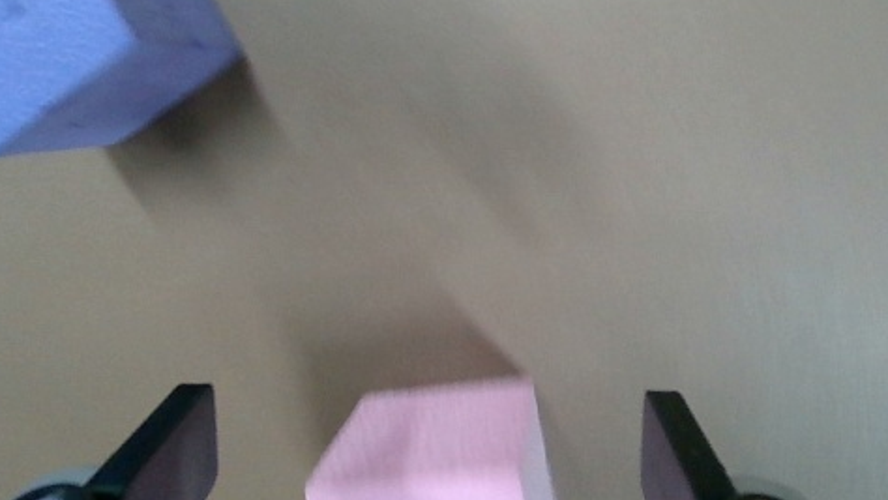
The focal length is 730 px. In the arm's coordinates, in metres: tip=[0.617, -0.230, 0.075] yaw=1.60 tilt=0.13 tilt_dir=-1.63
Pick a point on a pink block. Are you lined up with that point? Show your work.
Pink block: at (429, 491)
Where the gripper would land: (475, 321)
Gap right in the image ~ -0.004 m
Gap up in the image ~ -0.025 m
Image right, in the arm's axes = (cos(yaw), sin(yaw)) = (cos(1.60), sin(1.60)) = (-0.029, 1.000)
Image up, in the arm's axes = (-sin(yaw), cos(yaw)) = (-1.000, -0.029)
Move = gap right * image right + gap up * image up = -0.004 * (-0.029, 1.000) + (-0.025) * (-1.000, -0.029) = (0.025, -0.003) m
New position = tip + move = (0.617, -0.230) + (0.025, -0.003) = (0.642, -0.233) m
Distance to move = sqrt(0.025**2 + (-0.003)**2) = 0.025 m
Lined up (within 0.02 m)? 0.025 >= 0.02, so no
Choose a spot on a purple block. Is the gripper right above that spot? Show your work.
Purple block: at (55, 14)
Where the gripper would land: (475, 321)
Gap right in the image ~ -0.092 m
Gap up in the image ~ 0.097 m
Image right, in the arm's axes = (cos(yaw), sin(yaw)) = (cos(1.60), sin(1.60)) = (-0.029, 1.000)
Image up, in the arm's axes = (-sin(yaw), cos(yaw)) = (-1.000, -0.029)
Move = gap right * image right + gap up * image up = -0.092 * (-0.029, 1.000) + 0.097 * (-1.000, -0.029) = (-0.094, -0.095) m
New position = tip + move = (0.617, -0.230) + (-0.094, -0.095) = (0.523, -0.325) m
Distance to move = sqrt((-0.094)**2 + (-0.095)**2) = 0.134 m
Lined up (within 0.02 m)? 0.134 >= 0.02, so no
